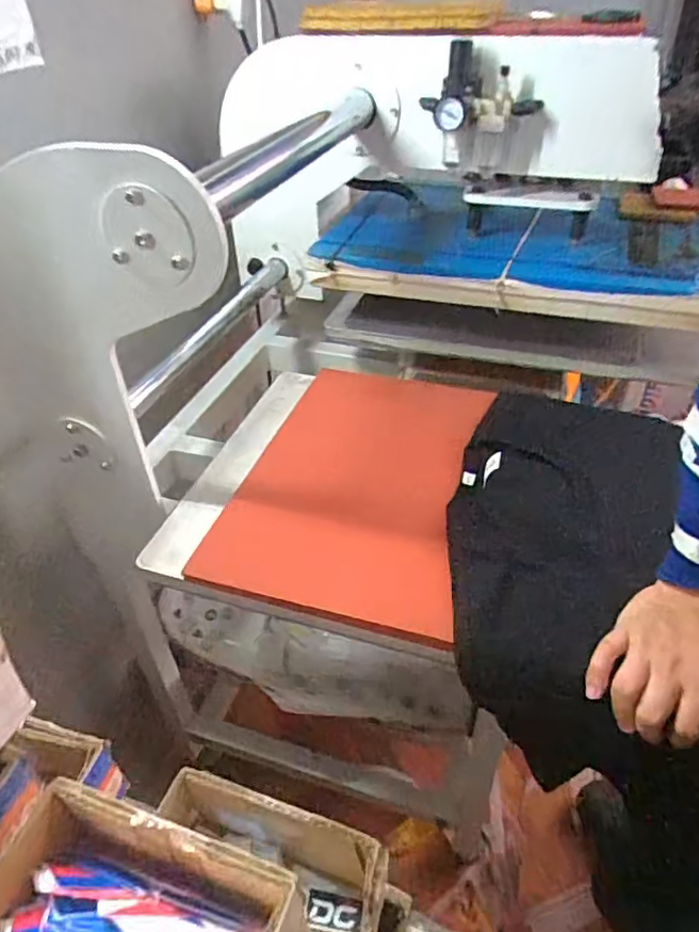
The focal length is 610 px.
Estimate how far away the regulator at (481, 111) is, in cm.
79.9
